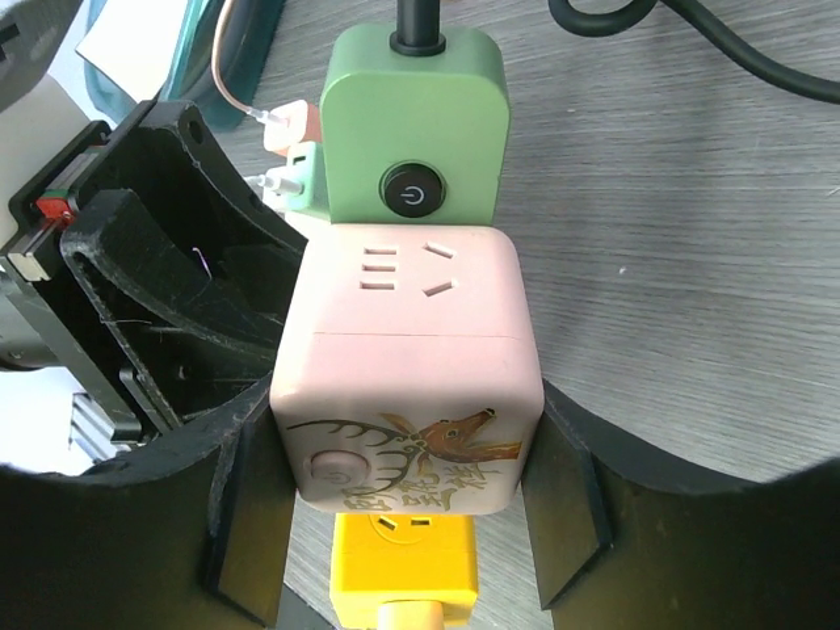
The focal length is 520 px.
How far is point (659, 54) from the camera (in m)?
0.243
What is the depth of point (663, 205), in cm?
24.0
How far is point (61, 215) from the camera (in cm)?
13.3
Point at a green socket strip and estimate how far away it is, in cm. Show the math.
Position in the image: (395, 110)
Endpoints: (321, 123), (508, 126)
Span in the image = sqrt((508 - 321)^2 + (126 - 123)^2) = 187 px
Real span: about 4.4 cm
Depth = focal length * real span / span in the image = 520 * 4.4 / 187 = 12.2 cm
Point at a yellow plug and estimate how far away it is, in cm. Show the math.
Position in the image: (400, 567)
Endpoints: (332, 572), (477, 572)
Span in the image = 477 - 332 = 145 px
Real span: about 5.6 cm
Depth = focal length * real span / span in the image = 520 * 5.6 / 145 = 20.1 cm
